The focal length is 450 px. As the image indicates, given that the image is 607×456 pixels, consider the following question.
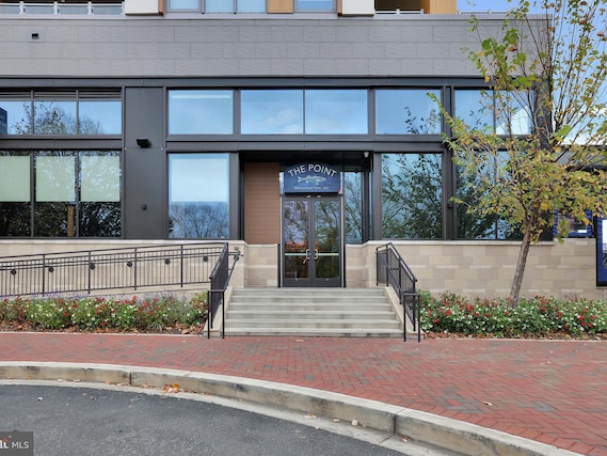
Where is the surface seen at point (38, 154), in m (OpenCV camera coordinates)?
(-7.19, -2.00, 12.25)

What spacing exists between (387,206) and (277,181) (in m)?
3.31

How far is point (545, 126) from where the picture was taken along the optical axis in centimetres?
1011

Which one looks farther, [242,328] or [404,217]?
[404,217]

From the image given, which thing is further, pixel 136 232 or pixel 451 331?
pixel 136 232

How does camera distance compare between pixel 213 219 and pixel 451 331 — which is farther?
pixel 213 219

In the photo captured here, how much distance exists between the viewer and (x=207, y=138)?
12203 millimetres

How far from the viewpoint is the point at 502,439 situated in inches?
143

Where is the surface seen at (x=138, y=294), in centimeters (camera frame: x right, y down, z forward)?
(-395, 158, 1077)

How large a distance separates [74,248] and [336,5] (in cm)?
972

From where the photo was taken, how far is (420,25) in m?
12.4

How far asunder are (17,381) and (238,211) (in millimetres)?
7063

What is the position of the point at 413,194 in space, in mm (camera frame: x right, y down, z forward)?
(2987, -898, 12323)

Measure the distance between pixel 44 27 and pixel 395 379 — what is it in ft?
42.2

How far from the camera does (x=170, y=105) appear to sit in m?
12.4

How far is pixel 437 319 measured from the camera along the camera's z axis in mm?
9094

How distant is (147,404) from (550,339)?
762cm

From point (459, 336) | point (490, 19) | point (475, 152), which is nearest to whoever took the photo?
point (459, 336)

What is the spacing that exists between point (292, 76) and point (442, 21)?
4362mm

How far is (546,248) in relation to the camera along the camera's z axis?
39.6ft

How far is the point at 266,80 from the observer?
1242cm

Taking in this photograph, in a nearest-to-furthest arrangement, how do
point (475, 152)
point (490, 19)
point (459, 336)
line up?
point (459, 336)
point (475, 152)
point (490, 19)

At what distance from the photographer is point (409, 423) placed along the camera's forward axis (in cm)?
413
